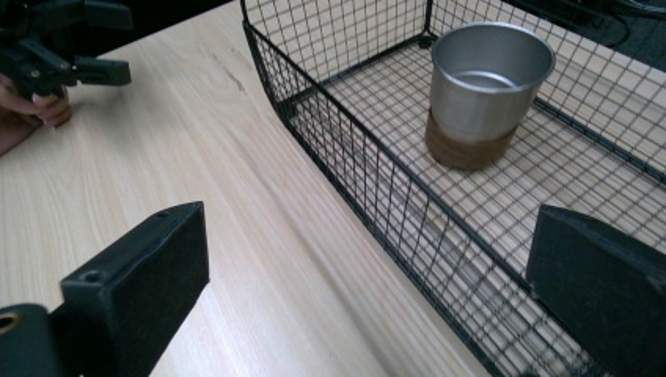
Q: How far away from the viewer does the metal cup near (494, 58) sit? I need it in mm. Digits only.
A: 270
